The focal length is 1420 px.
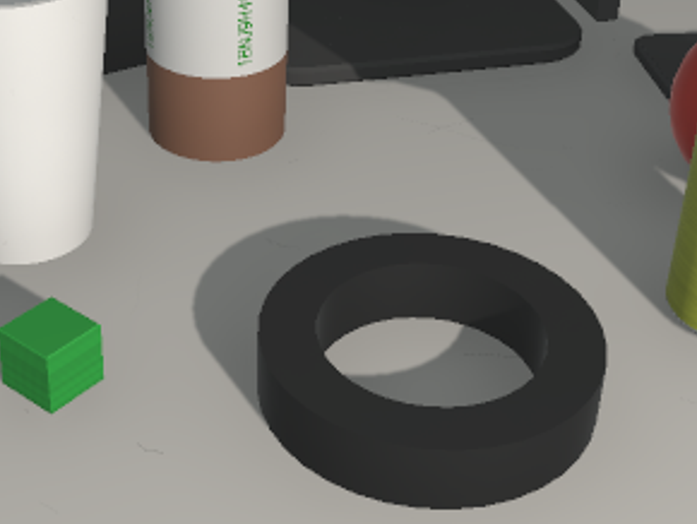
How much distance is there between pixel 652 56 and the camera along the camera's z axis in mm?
677

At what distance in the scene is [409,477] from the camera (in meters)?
0.430

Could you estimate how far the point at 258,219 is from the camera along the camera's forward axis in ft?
1.843

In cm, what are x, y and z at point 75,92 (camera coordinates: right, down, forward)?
(-9.6, -6.0, 49.5)

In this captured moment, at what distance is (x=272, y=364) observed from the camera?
45.1cm

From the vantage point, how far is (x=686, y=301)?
50.7cm

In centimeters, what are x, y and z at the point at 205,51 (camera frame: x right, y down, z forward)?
(-5.8, -8.5, 56.6)

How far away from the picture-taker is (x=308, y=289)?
19.08 inches

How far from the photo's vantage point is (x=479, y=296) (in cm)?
50.2

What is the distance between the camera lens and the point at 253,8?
561 millimetres

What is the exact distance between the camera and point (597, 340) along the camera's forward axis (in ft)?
1.540
